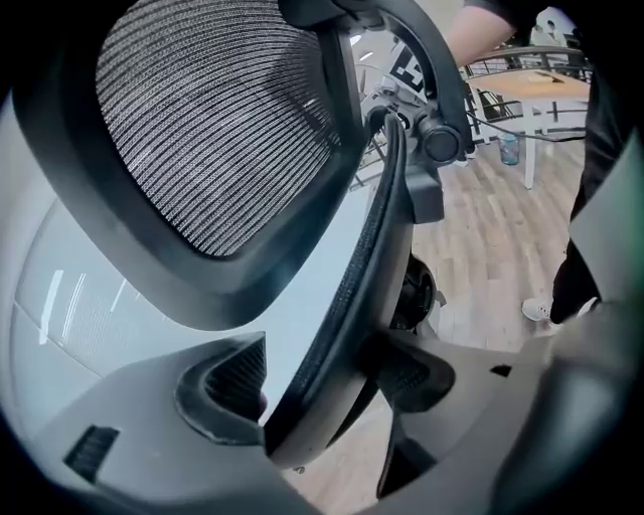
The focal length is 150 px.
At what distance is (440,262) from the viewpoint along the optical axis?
2.868ft

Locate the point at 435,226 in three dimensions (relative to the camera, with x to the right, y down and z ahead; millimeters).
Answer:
(893, -242, 1022)

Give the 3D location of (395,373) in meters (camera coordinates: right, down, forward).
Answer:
(0.036, 0.057, 0.059)

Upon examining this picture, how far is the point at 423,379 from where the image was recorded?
0.04 metres

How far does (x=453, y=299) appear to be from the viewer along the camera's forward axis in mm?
711

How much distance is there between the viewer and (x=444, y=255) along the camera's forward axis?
87.2 centimetres

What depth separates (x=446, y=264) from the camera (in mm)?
839

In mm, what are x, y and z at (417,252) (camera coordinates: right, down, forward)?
(715, -33, 1030)

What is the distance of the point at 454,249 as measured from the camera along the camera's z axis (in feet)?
2.75

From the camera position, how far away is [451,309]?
2.275ft

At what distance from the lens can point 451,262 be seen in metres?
0.82

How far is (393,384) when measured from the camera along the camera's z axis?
59 mm
